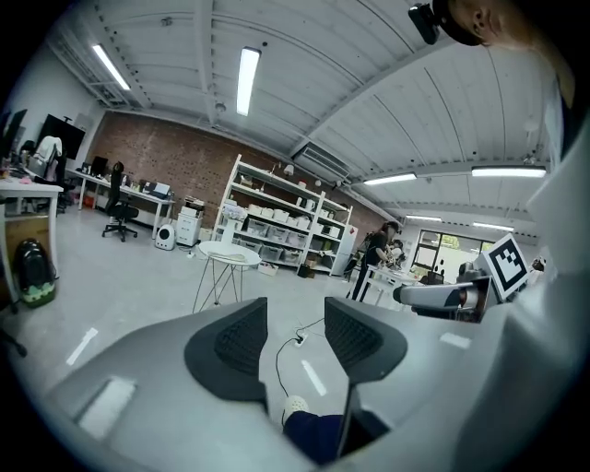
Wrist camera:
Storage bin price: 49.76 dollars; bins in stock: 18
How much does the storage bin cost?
49.76 dollars
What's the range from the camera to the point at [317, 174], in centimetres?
366 cm
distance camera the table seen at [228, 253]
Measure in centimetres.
87 cm
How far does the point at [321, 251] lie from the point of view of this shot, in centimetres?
333 cm
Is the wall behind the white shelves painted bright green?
No, it's brown brick.
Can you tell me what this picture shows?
A fisheye view past two dark gripper jaws shows a bright workshop-like office with white shelves, desks, a small round table and a few people.
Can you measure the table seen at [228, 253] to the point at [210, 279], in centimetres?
112 cm
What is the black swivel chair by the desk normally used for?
It is normally used for sitting on while working at a desk.
